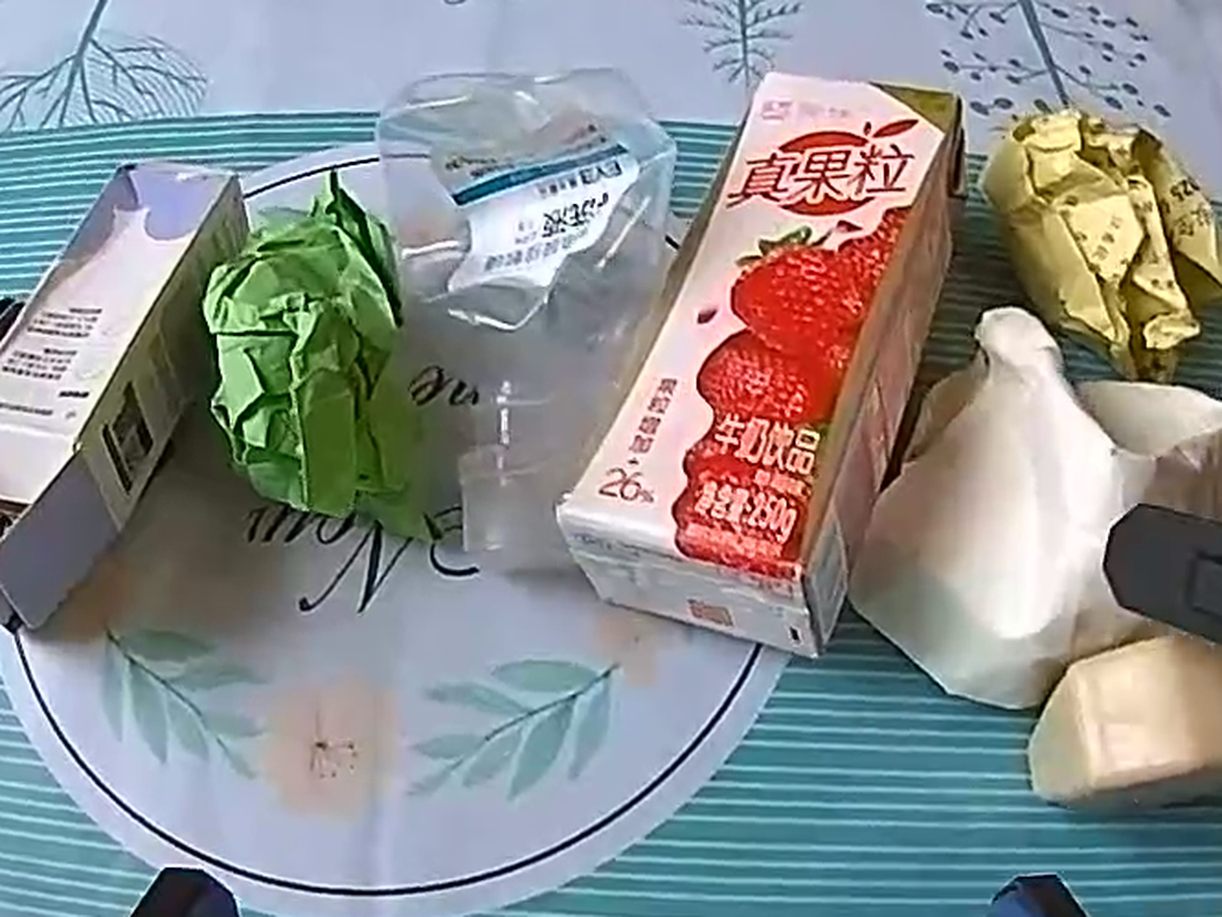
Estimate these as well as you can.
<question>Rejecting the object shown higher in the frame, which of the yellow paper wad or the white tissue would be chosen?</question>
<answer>the white tissue</answer>
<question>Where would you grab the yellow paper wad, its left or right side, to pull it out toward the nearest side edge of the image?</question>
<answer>right</answer>
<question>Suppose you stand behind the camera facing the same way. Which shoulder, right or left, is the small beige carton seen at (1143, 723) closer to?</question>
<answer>right</answer>
